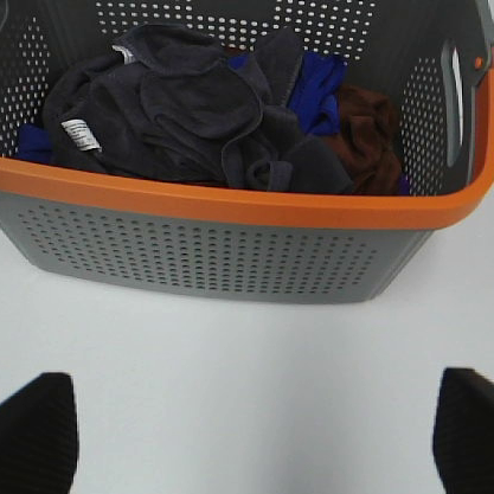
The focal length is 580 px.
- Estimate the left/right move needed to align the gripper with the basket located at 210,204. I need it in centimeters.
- Left: 2 cm
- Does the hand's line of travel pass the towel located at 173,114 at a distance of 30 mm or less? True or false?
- False
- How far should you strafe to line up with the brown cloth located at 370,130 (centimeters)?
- Right: 11 cm
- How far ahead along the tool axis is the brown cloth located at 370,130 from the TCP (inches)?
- Approximately 16 in
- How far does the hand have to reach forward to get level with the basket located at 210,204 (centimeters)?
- Approximately 23 cm
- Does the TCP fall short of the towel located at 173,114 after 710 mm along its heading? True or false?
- False
